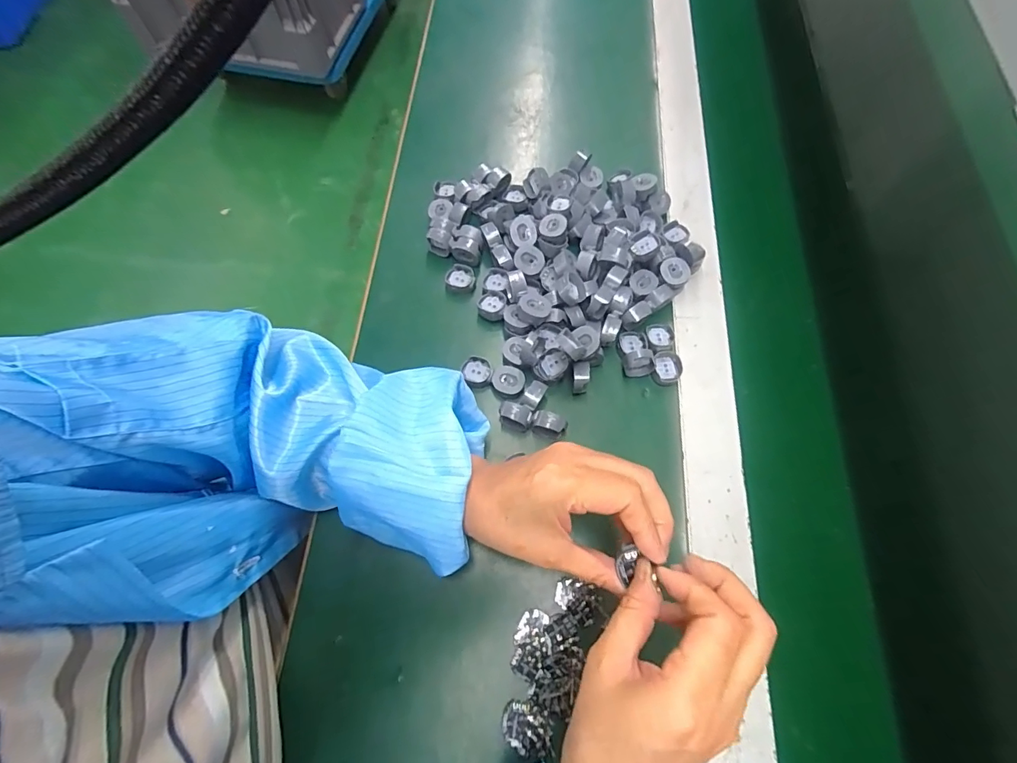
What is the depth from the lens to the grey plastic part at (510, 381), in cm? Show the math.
Edge pixels: (491, 381), (525, 381)
True size parallel to the image plane ≈ 3.0 cm
Size in pixels = 525 − 491 = 34 px
Focal length ≈ 450 px
Distance from the camera = focal length × true size ÷ size in pixels = 450 × 3.0 ÷ 34 = 39.7 cm
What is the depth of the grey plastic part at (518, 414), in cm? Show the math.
Edge pixels: (499, 411), (532, 420)
True size parallel to the image plane ≈ 2.9 cm
Size in pixels = √((532 − 499)² + (420 − 411)²) = 34 px
Distance from the camera = focal length × true size ÷ size in pixels = 450 × 2.9 ÷ 34 = 38.4 cm
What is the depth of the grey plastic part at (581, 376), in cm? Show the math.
Edge pixels: (581, 360), (581, 394)
True size parallel to the image plane ≈ 3.0 cm
Size in pixels = 394 − 360 = 34 px
Distance from the camera = focal length × true size ÷ size in pixels = 450 × 3.0 ÷ 34 = 39.7 cm
